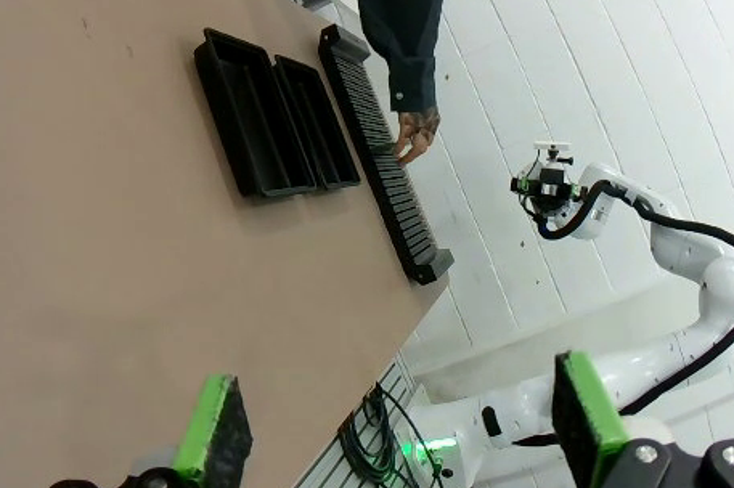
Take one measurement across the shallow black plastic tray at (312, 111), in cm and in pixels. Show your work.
Real size ≈ 18.9 cm
Opposite edges: (292, 59), (341, 186)
Size in the image = √((341 − 292)² + (186 − 59)²) = 136 px
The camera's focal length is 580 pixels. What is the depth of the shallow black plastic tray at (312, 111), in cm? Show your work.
Distance from the camera = focal length × real size / size in the image = 580 × 18.9 / 136 = 80.6 cm
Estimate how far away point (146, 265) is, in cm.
39.8
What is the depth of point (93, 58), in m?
0.414
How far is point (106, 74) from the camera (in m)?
0.425
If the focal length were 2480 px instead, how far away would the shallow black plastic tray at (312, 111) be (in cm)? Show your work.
Distance from the camera = focal length × real size / size in the image = 2480 × 18.9 / 136 = 344.6 cm
